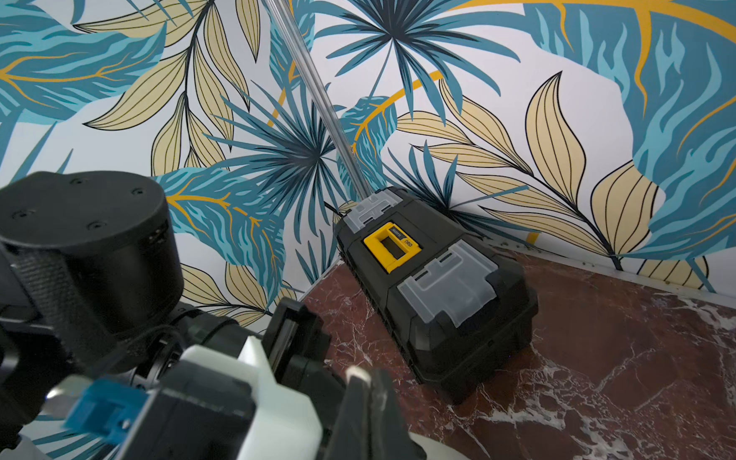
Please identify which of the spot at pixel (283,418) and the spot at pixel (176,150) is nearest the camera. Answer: the spot at pixel (283,418)
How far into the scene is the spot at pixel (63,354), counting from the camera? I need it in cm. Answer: approximately 15.9 centimetres
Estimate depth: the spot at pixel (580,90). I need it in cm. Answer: approximately 40.7 centimetres
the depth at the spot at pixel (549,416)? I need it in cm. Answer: approximately 41.1 centimetres
